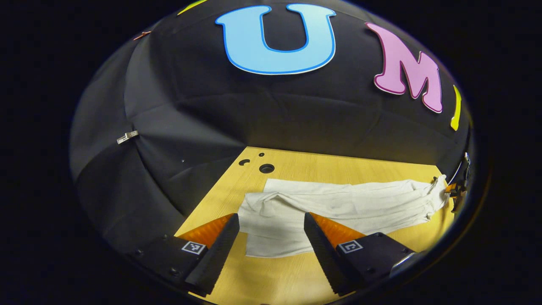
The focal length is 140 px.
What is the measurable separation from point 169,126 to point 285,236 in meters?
0.603

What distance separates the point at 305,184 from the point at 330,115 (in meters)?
0.249

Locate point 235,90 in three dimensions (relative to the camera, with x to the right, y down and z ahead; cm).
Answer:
(-11.2, -22.8, 36.7)

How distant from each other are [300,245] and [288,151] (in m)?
0.417

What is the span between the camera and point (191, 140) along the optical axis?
1.679 ft

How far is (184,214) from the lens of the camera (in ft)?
1.886

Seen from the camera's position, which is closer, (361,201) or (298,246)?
(298,246)

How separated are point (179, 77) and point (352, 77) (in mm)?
561

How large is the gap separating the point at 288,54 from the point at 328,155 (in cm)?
44.1

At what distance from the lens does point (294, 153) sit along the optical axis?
1.825 feet

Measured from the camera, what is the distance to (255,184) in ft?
1.337

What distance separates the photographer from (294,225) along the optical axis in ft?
0.909

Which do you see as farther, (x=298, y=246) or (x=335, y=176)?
(x=335, y=176)

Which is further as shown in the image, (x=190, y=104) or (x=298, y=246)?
(x=190, y=104)

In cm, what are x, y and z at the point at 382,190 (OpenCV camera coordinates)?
(36.8, 13.3, 32.2)

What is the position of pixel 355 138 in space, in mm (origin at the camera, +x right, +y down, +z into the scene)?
(293, -68, 403)

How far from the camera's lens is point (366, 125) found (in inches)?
13.64

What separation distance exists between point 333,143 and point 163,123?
68.5 cm

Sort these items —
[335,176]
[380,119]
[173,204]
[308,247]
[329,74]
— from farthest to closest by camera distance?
[173,204] > [335,176] > [380,119] > [329,74] > [308,247]

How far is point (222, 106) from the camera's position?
0.426 metres

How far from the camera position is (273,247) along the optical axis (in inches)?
9.04

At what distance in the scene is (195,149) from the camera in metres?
0.540

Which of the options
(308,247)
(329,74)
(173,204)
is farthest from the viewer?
(173,204)
